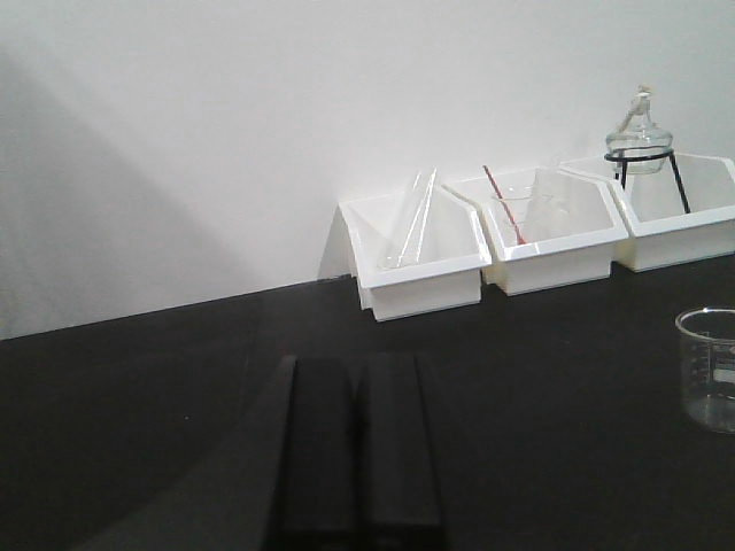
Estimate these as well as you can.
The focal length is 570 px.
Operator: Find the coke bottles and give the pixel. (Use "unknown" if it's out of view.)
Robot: unknown
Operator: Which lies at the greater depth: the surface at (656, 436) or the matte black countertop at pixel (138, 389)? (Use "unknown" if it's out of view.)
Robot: matte black countertop at pixel (138, 389)
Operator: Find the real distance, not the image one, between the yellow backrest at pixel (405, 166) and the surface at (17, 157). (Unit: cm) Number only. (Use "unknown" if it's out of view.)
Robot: unknown
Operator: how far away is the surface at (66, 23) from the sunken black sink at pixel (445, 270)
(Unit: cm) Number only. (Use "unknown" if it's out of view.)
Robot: unknown
